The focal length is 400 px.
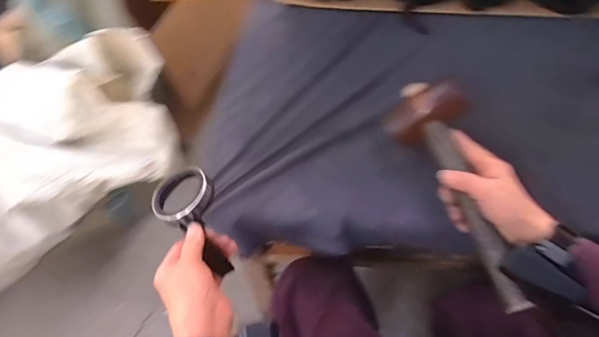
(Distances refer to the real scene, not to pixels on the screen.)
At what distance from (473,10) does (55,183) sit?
32.85 inches

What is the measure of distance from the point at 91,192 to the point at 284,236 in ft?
1.409

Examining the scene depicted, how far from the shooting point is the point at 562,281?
1.226 ft

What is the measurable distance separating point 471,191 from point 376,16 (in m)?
0.445

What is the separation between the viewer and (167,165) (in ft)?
2.231

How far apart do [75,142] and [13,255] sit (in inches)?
12.03

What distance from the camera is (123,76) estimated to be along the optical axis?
30.61 inches

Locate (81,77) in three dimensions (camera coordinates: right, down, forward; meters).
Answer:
(-0.345, -0.144, 0.632)

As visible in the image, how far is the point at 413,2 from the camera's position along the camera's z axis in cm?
75.4

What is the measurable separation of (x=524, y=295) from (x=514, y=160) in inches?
8.20

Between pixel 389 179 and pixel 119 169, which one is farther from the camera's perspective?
pixel 119 169

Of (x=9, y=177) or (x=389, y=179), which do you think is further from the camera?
(x=9, y=177)

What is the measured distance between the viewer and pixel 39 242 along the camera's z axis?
0.843 m

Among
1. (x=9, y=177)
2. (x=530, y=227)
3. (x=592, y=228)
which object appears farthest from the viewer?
(x=9, y=177)

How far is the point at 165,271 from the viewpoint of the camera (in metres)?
0.402

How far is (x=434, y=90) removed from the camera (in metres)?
0.521

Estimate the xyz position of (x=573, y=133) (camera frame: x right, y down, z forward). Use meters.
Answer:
(0.360, -0.046, 0.531)

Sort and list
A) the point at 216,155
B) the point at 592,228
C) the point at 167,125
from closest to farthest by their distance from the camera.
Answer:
the point at 592,228 → the point at 216,155 → the point at 167,125

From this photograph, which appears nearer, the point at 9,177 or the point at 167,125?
the point at 167,125

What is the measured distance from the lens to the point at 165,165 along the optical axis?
0.680 metres

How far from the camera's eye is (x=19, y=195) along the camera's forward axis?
2.485ft

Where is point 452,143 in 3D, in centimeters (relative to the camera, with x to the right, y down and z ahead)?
(18.2, -3.0, 48.1)

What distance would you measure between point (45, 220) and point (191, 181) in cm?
52.6
